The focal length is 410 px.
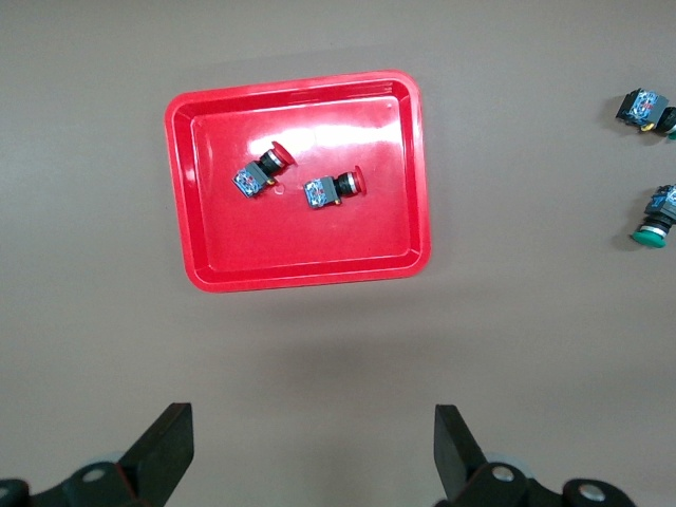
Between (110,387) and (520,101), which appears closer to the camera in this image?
(520,101)

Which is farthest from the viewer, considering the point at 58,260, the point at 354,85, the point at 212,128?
the point at 58,260

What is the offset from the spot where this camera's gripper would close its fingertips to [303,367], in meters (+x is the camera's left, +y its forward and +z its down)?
(0.045, 0.437, 0.098)

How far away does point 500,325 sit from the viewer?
22.77 inches

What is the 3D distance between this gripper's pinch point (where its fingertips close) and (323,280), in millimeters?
395

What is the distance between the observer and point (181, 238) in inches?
21.82

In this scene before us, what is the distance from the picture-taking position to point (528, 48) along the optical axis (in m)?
0.520

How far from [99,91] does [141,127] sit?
0.237 ft

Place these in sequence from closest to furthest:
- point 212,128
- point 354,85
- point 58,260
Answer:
point 354,85
point 212,128
point 58,260

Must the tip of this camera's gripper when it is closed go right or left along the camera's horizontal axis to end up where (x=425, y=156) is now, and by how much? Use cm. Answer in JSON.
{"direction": "right", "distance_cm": 12.2}

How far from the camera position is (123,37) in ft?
1.773

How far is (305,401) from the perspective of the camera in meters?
0.610

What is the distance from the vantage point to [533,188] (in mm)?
547

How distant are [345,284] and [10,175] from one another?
0.501 m

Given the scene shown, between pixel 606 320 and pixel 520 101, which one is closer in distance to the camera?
pixel 520 101

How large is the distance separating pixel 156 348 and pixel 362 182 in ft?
1.275

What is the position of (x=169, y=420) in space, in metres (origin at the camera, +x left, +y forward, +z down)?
(0.056, 0.133, 0.053)

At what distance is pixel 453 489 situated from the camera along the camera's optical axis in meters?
0.120

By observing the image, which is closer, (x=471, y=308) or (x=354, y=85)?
(x=354, y=85)

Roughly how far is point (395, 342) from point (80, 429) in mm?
509

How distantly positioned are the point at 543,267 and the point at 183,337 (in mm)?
524

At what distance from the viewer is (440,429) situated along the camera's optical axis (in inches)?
5.53

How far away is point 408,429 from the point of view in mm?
609

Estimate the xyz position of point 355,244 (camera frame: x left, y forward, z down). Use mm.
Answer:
(-20, 569, -19)

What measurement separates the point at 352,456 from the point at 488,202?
1.395 ft

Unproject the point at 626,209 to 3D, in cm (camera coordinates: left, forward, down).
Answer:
(-38.4, 54.6, -6.5)

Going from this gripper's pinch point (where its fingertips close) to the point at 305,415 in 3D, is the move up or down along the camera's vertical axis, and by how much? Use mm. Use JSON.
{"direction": "down", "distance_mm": 174}
